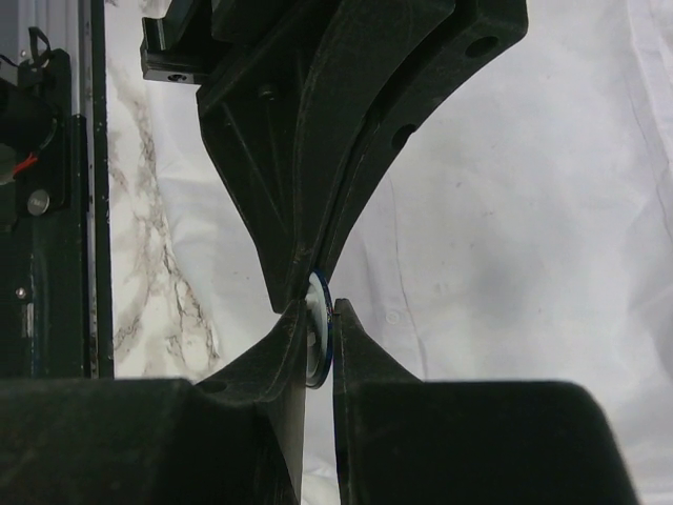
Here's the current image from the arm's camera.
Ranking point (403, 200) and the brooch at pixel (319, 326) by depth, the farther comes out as point (403, 200).
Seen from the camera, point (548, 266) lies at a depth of 0.311m.
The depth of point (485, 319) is 0.315m.
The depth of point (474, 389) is 0.034m.
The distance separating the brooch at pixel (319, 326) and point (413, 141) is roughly 0.258m.
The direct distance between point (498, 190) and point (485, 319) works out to 0.103m.
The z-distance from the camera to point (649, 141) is 0.306m.
